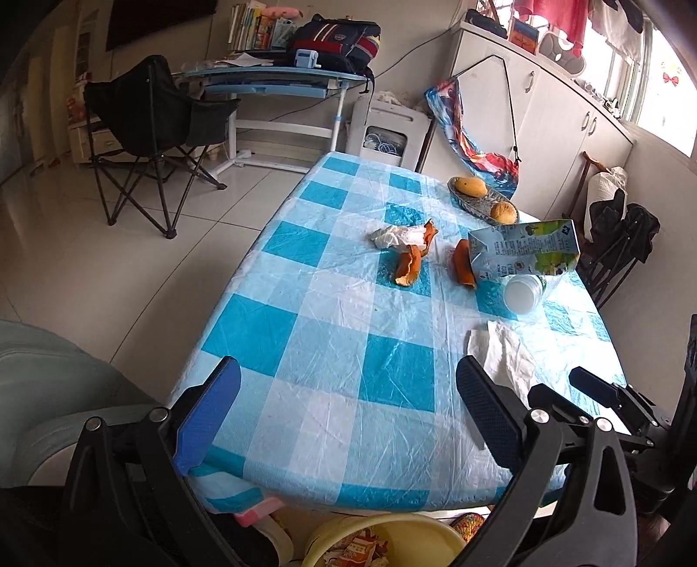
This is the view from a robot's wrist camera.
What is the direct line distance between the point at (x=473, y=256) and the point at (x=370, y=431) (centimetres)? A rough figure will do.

19 centimetres

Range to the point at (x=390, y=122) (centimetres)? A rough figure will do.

103 centimetres

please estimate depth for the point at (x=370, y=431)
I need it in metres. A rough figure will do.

0.14 metres

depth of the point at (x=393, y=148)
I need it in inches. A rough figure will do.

44 inches

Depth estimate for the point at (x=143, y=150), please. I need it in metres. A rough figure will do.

0.60 metres

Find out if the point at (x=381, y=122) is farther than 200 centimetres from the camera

no

